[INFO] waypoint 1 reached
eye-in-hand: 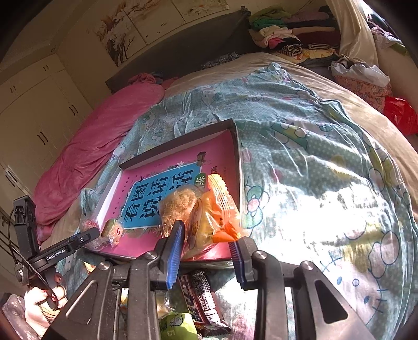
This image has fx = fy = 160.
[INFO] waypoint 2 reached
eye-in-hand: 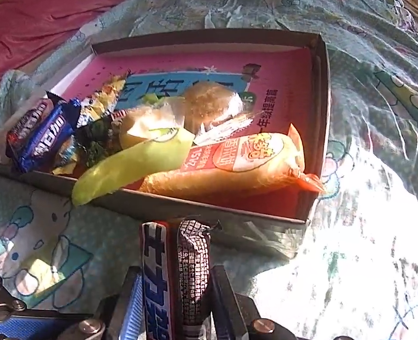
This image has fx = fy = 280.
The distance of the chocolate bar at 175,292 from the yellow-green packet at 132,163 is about 6.0 cm.
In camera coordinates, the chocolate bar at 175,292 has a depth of 9.9 cm.
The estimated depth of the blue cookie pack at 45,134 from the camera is 17.0 cm.
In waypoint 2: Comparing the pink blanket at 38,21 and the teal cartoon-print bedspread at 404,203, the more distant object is the pink blanket.
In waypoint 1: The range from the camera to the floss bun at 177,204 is 18.5 cm.
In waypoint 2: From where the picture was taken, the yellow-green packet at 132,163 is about 12.1 cm away.
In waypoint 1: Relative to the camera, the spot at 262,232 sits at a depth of 15.2 cm.
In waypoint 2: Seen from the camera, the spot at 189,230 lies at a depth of 11.0 cm.
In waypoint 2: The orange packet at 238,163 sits 12.8 cm from the camera.
